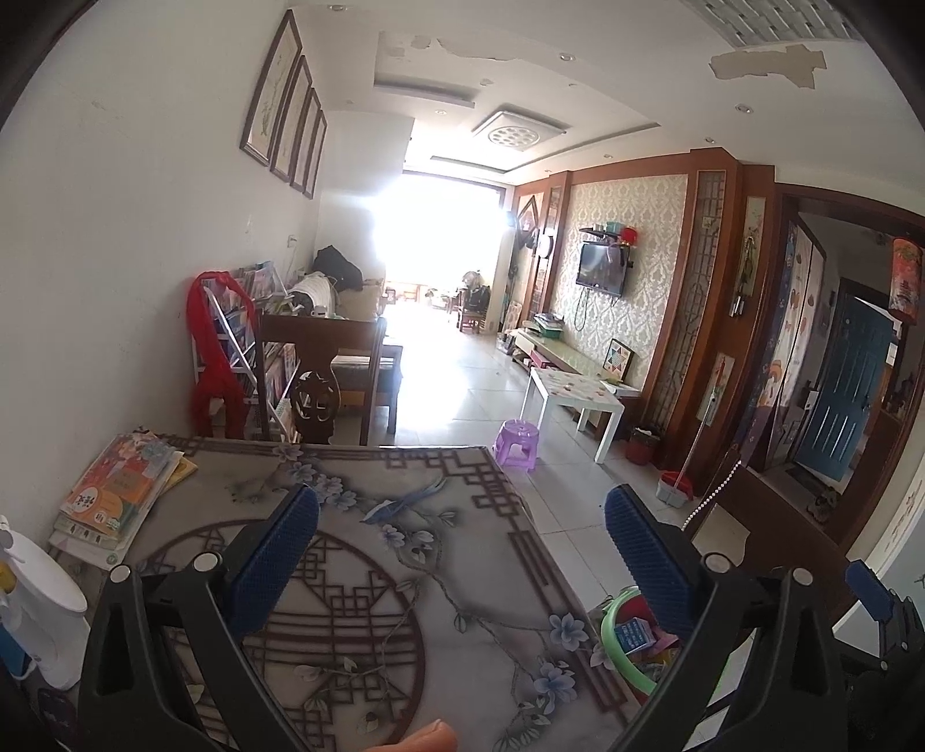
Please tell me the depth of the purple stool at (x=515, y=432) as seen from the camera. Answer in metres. 2.082 m
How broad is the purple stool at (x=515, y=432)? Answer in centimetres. 26.0 cm
